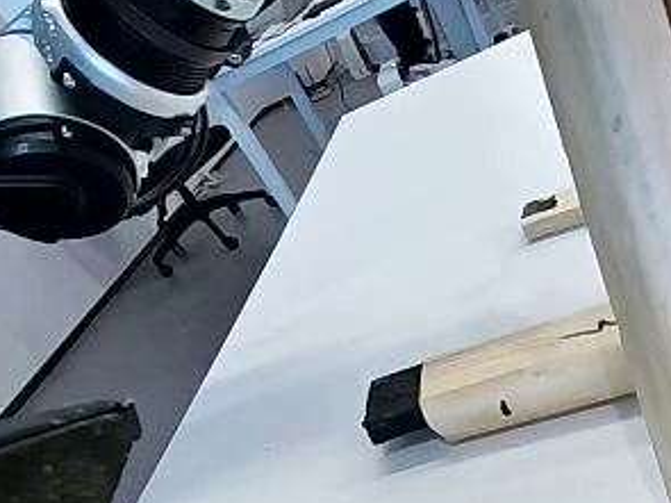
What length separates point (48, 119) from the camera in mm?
338

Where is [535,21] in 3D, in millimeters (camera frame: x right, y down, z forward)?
(32, -36, 116)

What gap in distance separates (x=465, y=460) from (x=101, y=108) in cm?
22.5

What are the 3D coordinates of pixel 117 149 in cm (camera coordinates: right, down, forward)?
(-9.7, -4.4, 35.1)

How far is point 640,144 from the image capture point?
106 millimetres

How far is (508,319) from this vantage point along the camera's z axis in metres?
0.310

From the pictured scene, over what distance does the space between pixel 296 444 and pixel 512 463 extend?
0.117 metres

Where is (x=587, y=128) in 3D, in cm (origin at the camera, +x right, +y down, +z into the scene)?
(4.0, -2.0, 11.1)

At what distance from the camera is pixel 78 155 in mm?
343

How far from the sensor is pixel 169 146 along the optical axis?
1.222 ft

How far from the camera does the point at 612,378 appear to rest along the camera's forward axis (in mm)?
217

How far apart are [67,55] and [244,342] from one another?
7.28 inches

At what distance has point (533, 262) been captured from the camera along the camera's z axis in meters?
0.343

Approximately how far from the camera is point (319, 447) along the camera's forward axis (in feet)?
0.987

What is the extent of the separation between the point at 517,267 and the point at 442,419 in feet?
0.427

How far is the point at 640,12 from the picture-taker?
0.104m
